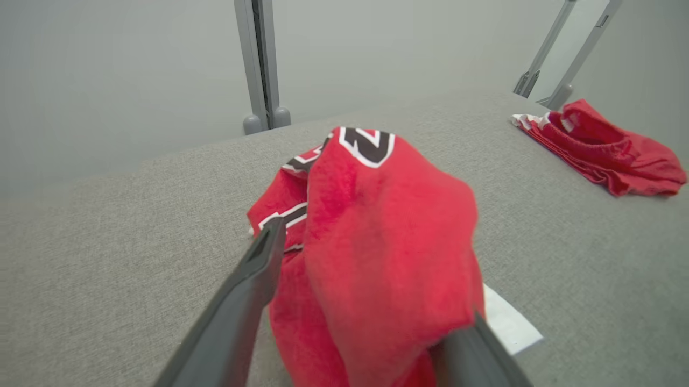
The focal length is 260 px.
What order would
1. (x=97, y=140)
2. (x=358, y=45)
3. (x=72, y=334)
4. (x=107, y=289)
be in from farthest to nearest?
(x=358, y=45) > (x=97, y=140) > (x=107, y=289) > (x=72, y=334)

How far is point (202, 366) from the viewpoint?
52 mm

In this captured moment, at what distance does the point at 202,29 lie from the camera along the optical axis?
43.0 cm

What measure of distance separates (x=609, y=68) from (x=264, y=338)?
1155 millimetres

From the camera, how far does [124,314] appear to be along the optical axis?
155 millimetres

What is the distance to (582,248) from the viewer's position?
8.60 inches

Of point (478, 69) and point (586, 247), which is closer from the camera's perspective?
point (586, 247)

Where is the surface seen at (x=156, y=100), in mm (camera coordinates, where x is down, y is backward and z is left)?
(-156, -461, 328)

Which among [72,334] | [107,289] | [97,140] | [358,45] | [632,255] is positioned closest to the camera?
[72,334]

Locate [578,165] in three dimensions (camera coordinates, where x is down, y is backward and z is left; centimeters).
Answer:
(-2.6, -30.0, -27.0)

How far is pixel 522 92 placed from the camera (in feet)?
3.259

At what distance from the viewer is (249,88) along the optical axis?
53.9 cm

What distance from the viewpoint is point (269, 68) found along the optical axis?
0.541 meters

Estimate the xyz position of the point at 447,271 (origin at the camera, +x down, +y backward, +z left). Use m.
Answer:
(0.021, -0.068, -0.026)

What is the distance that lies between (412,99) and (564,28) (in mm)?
568

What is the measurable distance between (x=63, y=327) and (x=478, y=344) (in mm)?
219

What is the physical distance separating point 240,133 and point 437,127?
0.430m

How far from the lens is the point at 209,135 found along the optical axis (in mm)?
558

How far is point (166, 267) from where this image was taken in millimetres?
179

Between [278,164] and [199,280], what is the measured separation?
133 millimetres

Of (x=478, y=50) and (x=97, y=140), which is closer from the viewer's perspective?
(x=97, y=140)

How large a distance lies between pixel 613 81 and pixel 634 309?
949 mm
